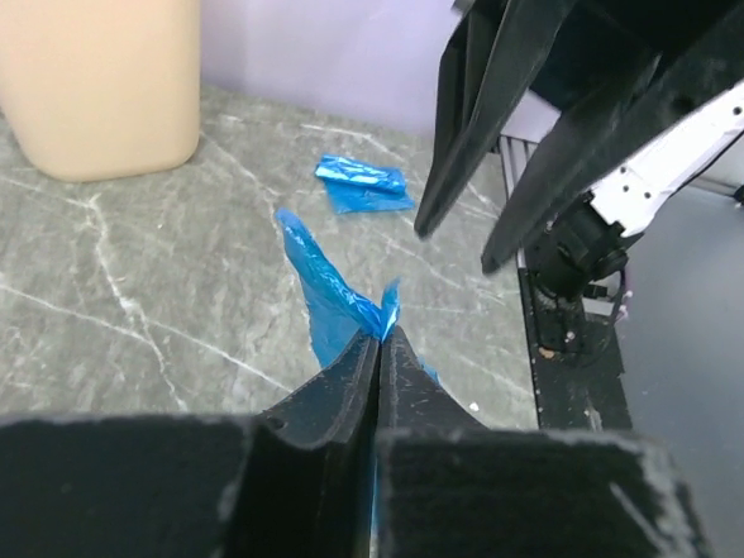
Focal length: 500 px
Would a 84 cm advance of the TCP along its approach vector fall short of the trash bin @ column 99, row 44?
Nope.
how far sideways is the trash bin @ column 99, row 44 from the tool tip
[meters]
0.265 m to the left.
